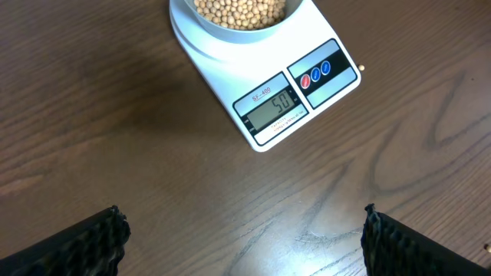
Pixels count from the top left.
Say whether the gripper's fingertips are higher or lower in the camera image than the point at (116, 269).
Higher.
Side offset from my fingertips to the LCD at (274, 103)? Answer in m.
0.029 m to the right.
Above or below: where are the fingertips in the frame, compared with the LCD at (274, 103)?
Below.
